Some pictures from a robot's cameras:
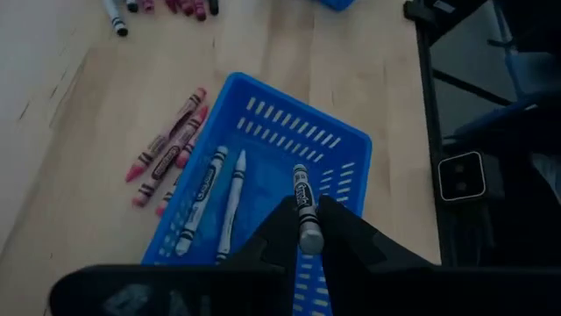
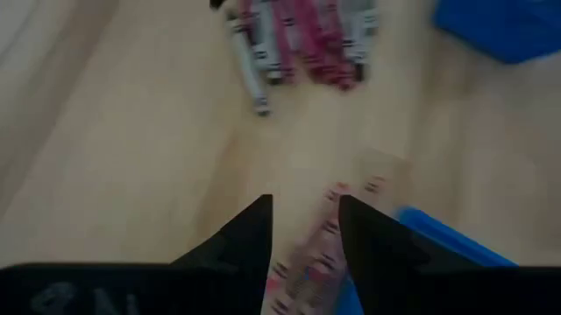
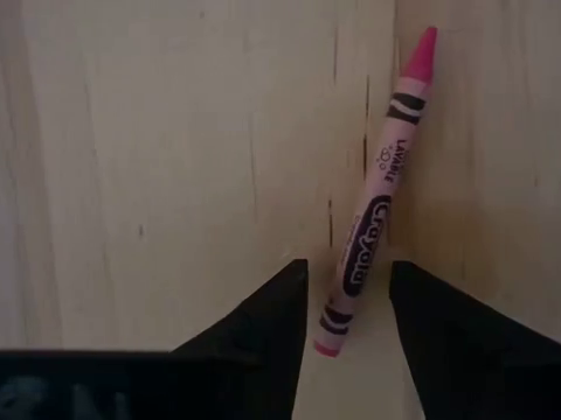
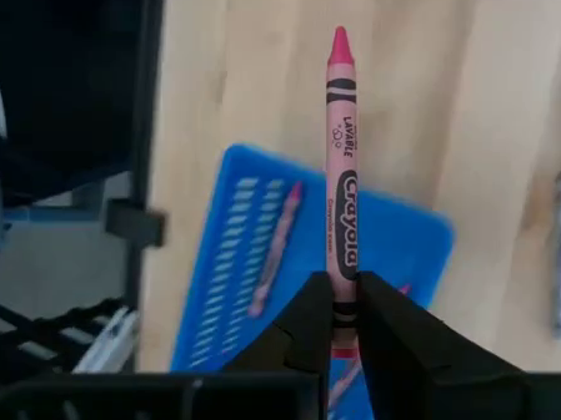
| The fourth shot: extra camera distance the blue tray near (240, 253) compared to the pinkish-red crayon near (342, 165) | 124mm. |
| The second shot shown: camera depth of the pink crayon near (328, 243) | 191mm. |
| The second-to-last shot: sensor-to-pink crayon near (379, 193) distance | 90mm. |
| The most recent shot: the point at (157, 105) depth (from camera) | 293mm. |
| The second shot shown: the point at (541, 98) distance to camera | 256mm. |
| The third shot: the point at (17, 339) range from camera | 128mm. |
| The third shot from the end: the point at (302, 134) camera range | 211mm. |
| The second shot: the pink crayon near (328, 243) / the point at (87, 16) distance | 236mm. |
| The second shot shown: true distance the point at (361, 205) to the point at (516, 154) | 226mm. |
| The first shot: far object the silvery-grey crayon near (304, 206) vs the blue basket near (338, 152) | The blue basket. |
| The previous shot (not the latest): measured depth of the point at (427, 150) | 91mm. |
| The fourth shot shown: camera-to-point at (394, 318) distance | 76mm. |
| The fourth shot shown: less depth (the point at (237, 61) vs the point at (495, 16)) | The point at (495, 16). |
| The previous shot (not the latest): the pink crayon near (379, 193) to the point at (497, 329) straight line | 40mm. |
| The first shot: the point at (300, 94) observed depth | 275mm. |
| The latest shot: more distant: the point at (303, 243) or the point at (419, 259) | The point at (303, 243). |
